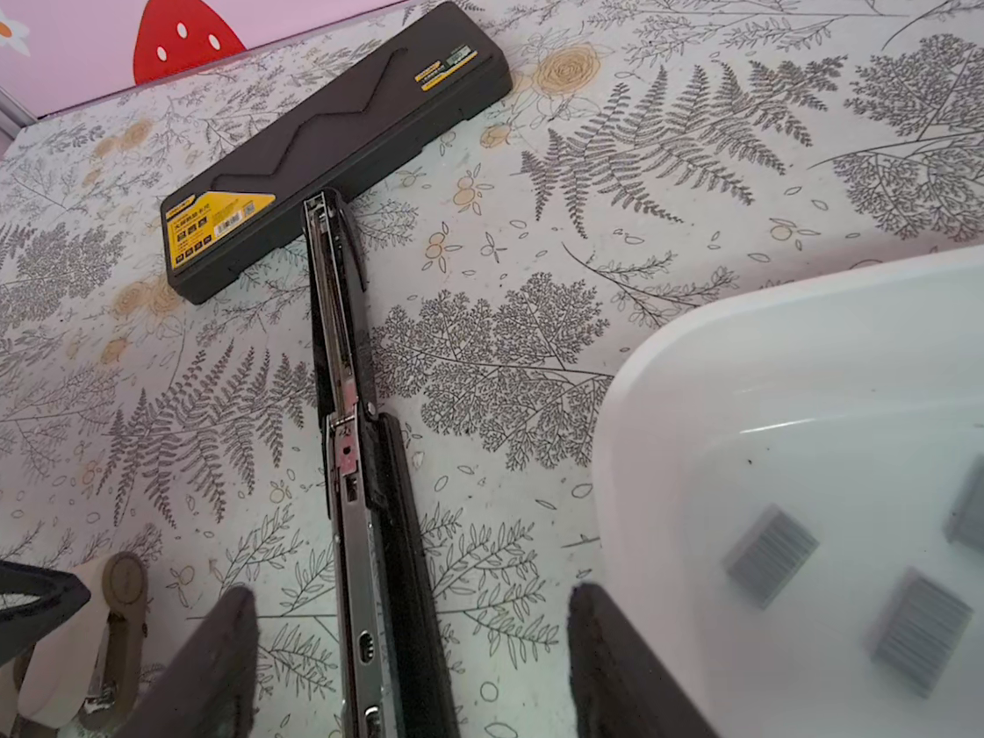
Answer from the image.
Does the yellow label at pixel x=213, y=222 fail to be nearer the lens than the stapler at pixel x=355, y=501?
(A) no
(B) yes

(B)

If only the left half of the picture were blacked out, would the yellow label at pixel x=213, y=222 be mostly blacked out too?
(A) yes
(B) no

(A)

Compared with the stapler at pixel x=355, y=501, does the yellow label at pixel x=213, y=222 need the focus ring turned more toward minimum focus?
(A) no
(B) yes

(A)

